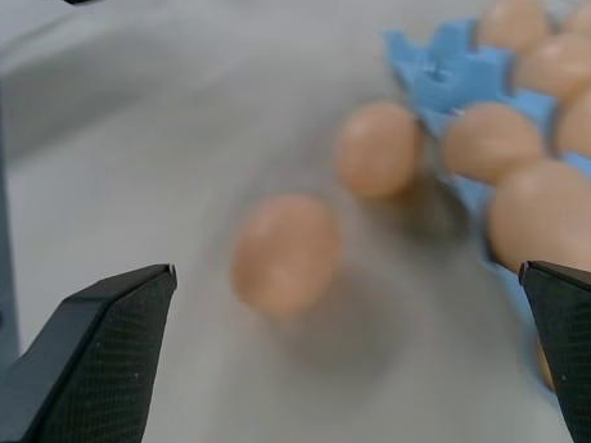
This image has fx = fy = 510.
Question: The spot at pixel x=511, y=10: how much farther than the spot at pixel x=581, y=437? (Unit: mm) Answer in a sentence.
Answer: The depth offset of the spot at pixel x=511, y=10 relative to the spot at pixel x=581, y=437 is 202 mm.

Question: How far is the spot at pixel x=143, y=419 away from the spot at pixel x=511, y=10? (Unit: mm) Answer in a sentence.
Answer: The direct distance between the spot at pixel x=143, y=419 and the spot at pixel x=511, y=10 works out to 285 mm.

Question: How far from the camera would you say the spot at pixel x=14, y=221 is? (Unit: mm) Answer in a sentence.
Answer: Relative to the camera, the spot at pixel x=14, y=221 sits at a depth of 262 mm.

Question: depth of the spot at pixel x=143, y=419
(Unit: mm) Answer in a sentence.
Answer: Relative to the camera, the spot at pixel x=143, y=419 sits at a depth of 85 mm.

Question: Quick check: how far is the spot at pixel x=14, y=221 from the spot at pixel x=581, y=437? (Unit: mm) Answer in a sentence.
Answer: Measured in 3D, the distance from the spot at pixel x=14, y=221 to the spot at pixel x=581, y=437 is 265 mm.

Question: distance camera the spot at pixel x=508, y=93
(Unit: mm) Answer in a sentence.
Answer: The estimated depth of the spot at pixel x=508, y=93 from the camera is 260 mm.

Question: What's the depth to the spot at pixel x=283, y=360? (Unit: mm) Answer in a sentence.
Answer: From the lens, the spot at pixel x=283, y=360 is about 192 mm away.

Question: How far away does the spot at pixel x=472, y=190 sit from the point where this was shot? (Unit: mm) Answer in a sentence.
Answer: The camera's distance to the spot at pixel x=472, y=190 comes out to 199 mm.

